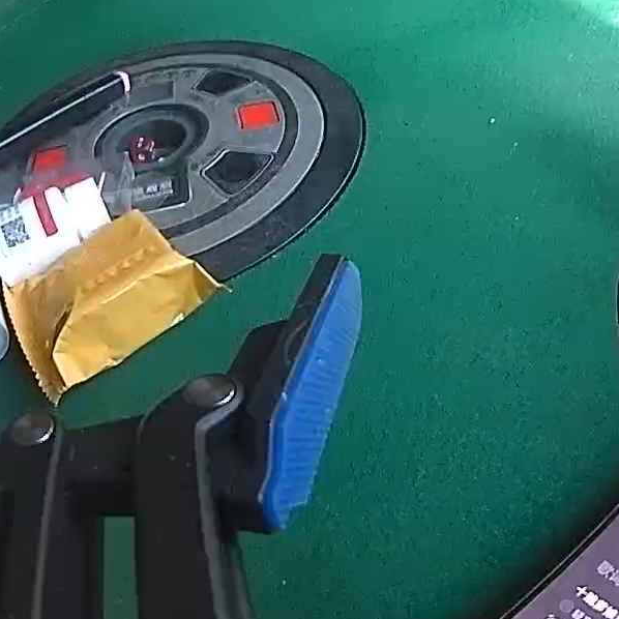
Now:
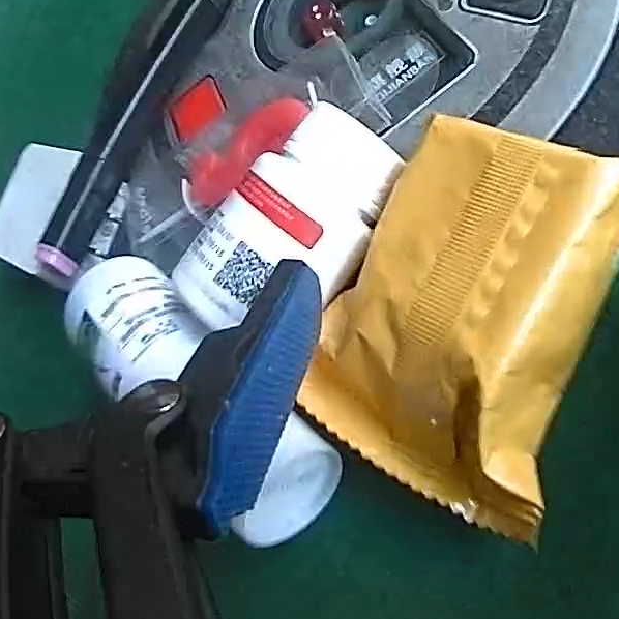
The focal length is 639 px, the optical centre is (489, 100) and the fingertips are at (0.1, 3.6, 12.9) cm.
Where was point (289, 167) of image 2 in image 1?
[60, 199]
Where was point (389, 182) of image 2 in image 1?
[98, 228]
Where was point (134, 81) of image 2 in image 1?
[22, 125]
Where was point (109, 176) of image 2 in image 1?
out of view
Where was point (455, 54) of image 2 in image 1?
[181, 195]
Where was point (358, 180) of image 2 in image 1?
[85, 219]
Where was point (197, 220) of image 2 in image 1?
[12, 205]
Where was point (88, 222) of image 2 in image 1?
out of view
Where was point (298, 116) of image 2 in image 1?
[81, 180]
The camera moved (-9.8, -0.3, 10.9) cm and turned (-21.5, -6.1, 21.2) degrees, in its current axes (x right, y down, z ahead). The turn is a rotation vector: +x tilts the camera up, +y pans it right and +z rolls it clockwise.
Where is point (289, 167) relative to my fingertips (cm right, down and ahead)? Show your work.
Match in image 1: (60, 199)
Lens distortion: too large to triangulate
Depth by eye ~ 13.4 cm
Right of the camera ~ -4.4 cm
Down from the camera ~ 1.5 cm
Offset = (right, down, depth) - fingertips = (-4.4, 1.5, 13.4) - (0.1, 3.6, 12.9) = (-4.5, -2.1, 0.5) cm
Between the fingers? no
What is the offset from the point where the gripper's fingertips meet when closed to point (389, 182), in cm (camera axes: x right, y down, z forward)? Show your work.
Match in image 1: (98, 228)
Lens distortion: too large to triangulate
Depth by eye ~ 13.8 cm
Right of the camera = (x - centre x) * depth / focal length = (389 - 489) * 13.8 / 639 = -2.2 cm
Down from the camera = (y - centre y) * depth / focal length = (182 - 100) * 13.8 / 639 = 1.8 cm
Offset = (right, down, depth) - fingertips = (-2.2, 1.8, 13.8) - (0.1, 3.6, 12.9) = (-2.3, -1.8, 0.9) cm
Between the fingers? maybe
